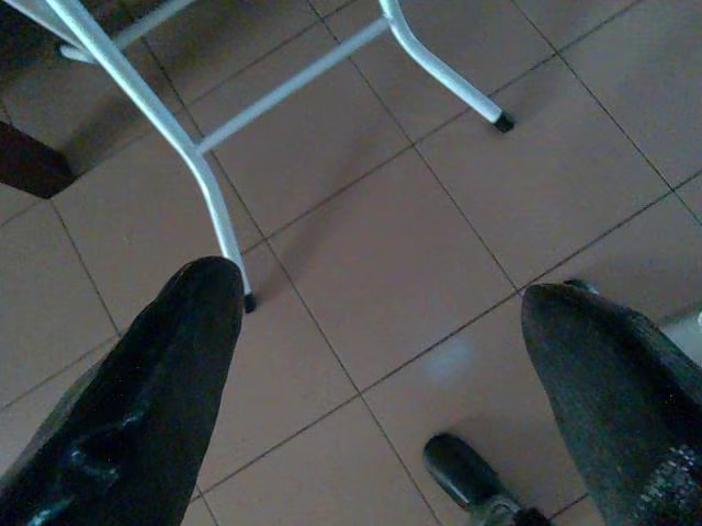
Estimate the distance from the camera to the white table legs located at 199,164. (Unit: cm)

64.2 cm

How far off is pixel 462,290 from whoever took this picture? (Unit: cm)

70.5 cm

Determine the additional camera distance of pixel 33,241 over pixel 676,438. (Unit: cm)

75.7 cm

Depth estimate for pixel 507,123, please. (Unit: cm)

73.4 cm

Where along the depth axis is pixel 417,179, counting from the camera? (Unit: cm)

74.2 cm

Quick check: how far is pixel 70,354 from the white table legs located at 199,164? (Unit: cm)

42.2 cm

